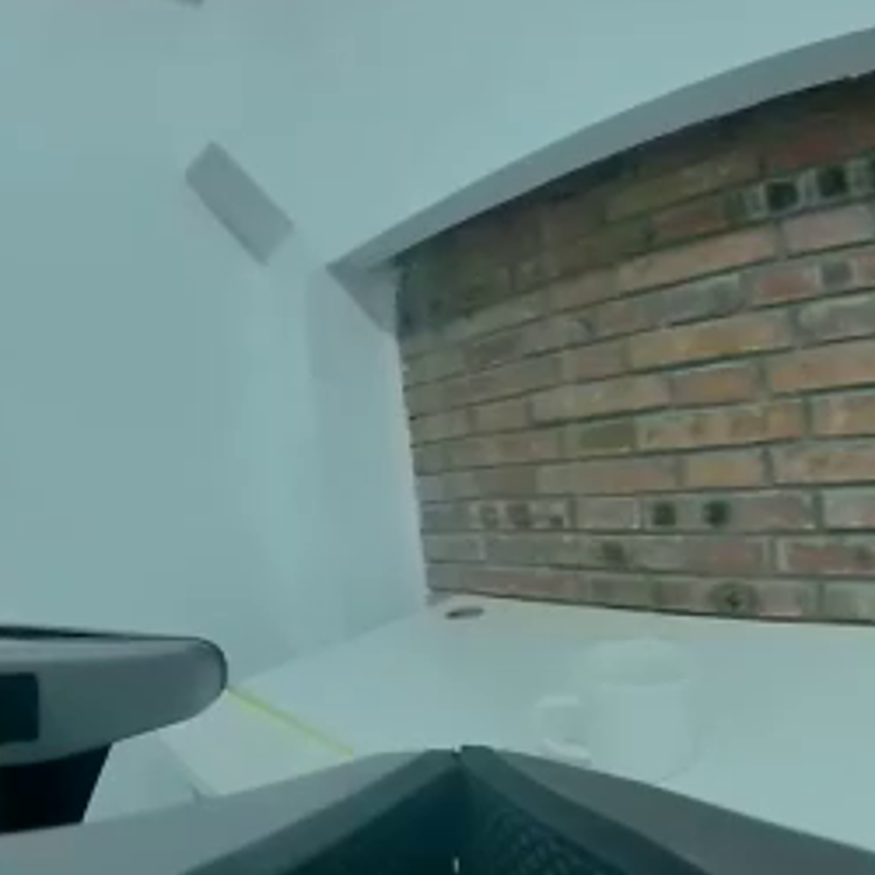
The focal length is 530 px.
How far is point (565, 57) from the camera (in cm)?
57.8
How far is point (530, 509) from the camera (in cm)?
89.8
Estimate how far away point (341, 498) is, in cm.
96.1
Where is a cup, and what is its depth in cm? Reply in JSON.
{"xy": [624, 715], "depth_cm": 37.3}
